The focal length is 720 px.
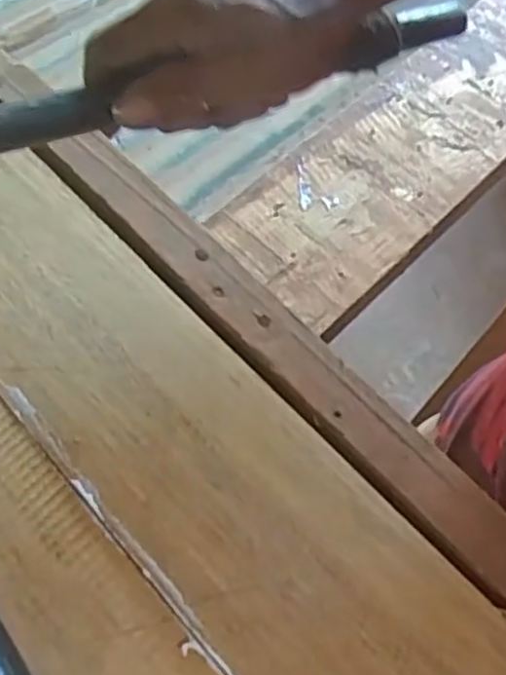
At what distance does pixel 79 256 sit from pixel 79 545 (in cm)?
16.4

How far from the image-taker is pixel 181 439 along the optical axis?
14.78 inches

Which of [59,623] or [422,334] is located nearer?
[59,623]

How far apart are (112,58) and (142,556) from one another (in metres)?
0.23

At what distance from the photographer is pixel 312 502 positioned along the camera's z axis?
0.36m

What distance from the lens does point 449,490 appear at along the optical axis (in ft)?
1.21

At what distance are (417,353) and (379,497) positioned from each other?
1042 mm

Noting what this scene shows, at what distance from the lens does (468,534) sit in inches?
14.13

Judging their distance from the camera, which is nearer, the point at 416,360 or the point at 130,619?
the point at 130,619

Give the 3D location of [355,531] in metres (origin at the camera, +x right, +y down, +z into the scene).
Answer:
(0.048, 0.091, 0.357)

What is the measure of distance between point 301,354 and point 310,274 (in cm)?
7.5

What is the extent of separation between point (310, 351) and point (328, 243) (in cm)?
9.5

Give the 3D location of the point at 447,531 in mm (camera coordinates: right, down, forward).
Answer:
(92, 91, 360)

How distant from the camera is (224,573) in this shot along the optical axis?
1.139 feet

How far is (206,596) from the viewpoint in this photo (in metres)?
0.34

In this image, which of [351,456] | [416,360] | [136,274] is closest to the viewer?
[351,456]

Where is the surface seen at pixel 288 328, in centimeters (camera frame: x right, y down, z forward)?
(2.0, -0.6, 40.7)

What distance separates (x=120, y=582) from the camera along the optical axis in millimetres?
345

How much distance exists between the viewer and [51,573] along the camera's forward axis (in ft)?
1.14

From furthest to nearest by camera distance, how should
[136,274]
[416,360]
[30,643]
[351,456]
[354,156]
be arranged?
1. [416,360]
2. [354,156]
3. [136,274]
4. [351,456]
5. [30,643]

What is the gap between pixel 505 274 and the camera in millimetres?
1531

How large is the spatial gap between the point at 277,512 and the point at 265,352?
8.4 cm

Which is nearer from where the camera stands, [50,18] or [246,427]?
[246,427]
